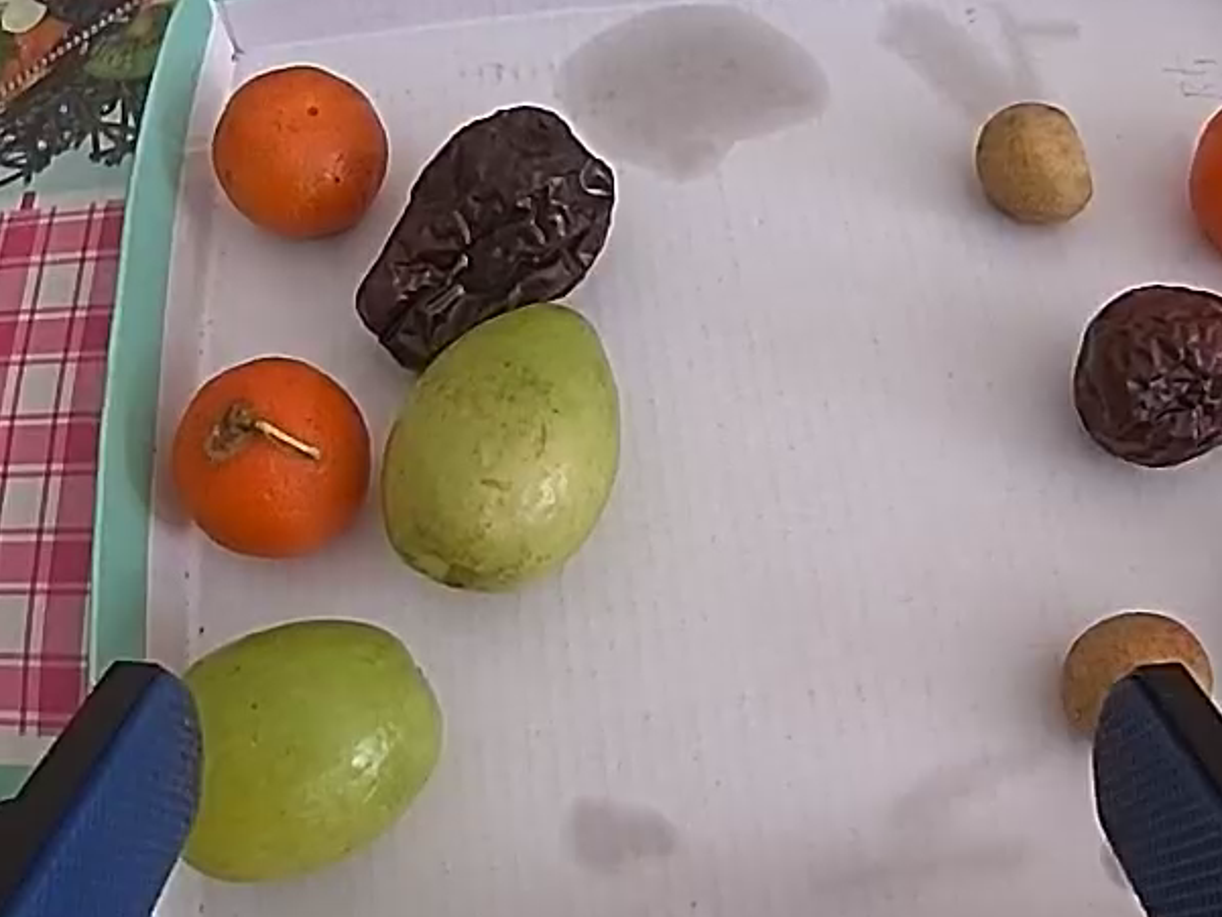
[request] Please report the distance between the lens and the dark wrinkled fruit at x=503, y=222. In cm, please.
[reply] 23.1
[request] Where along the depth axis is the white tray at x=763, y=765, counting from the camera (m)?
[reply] 0.207
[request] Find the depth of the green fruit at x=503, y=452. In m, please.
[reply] 0.198
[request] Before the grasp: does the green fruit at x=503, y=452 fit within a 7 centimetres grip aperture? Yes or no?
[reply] yes
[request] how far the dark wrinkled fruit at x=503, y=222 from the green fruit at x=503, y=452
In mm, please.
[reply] 52
